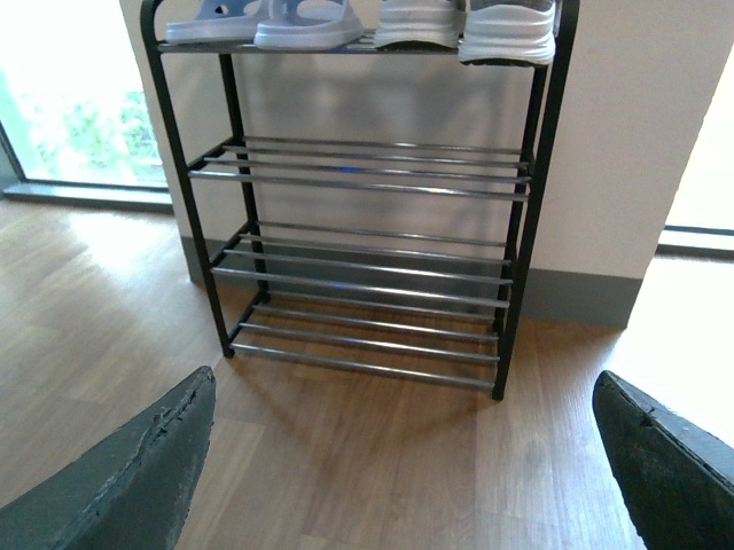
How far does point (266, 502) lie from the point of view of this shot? It's about 0.652 m away.
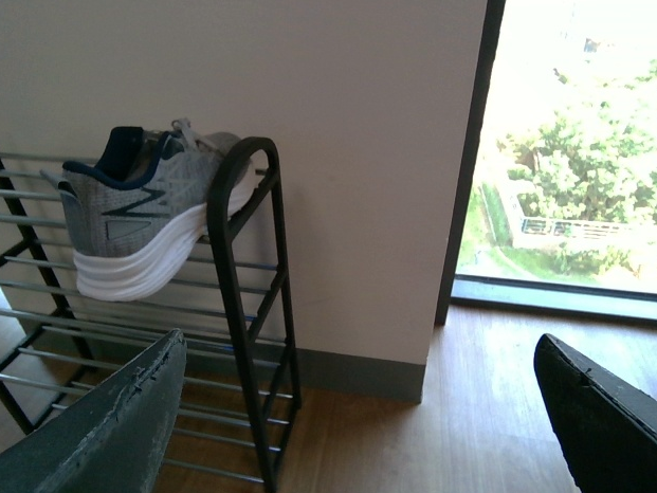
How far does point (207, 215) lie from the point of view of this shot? It's about 0.371 m away.
